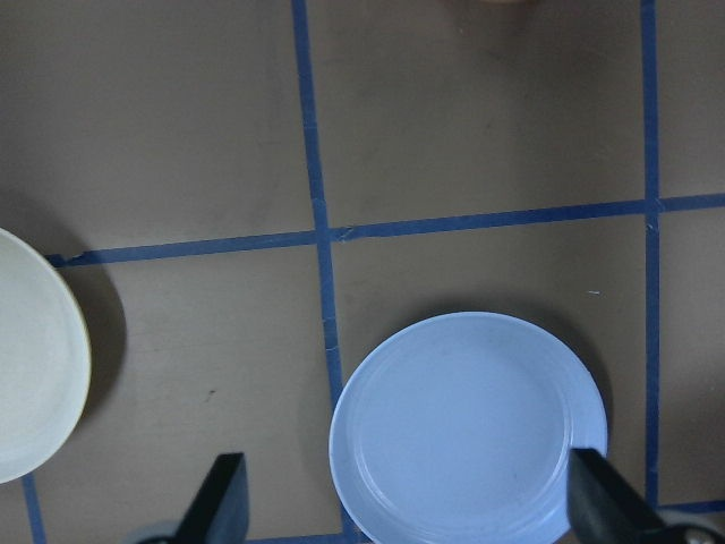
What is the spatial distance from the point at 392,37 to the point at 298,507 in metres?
0.357

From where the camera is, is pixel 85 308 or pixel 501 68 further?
pixel 85 308

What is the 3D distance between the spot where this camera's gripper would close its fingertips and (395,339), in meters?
0.225

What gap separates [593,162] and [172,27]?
30.9 cm

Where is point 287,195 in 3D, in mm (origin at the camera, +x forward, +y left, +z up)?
(379, 56, 55)

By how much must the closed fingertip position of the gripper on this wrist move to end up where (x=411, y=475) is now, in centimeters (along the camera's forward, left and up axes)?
(24.4, -2.4, -9.8)

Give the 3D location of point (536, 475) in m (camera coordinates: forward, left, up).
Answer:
(0.403, -0.131, -0.156)

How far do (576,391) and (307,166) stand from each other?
0.833 ft

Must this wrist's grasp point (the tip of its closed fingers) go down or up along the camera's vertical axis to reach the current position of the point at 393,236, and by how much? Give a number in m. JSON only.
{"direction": "up", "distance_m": 0.084}

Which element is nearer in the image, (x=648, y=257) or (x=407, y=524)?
(x=648, y=257)

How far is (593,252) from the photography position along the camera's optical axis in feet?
1.260

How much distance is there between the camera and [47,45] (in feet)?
1.198

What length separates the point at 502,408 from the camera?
397 mm

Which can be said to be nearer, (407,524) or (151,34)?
(151,34)

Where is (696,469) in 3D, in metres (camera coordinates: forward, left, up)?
(0.407, -0.258, -0.154)

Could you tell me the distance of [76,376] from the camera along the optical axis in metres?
0.383

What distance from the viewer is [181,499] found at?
412 mm

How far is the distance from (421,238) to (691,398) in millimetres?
240

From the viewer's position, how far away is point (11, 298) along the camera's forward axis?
0.384 meters

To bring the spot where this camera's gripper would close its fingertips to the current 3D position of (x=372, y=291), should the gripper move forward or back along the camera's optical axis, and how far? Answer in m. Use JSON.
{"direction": "forward", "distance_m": 0.229}

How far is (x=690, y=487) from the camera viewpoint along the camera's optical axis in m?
0.410

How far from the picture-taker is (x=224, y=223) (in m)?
0.382

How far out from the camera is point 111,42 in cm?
36.5

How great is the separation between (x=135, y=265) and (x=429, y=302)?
218 mm

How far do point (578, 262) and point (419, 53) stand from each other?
187 mm
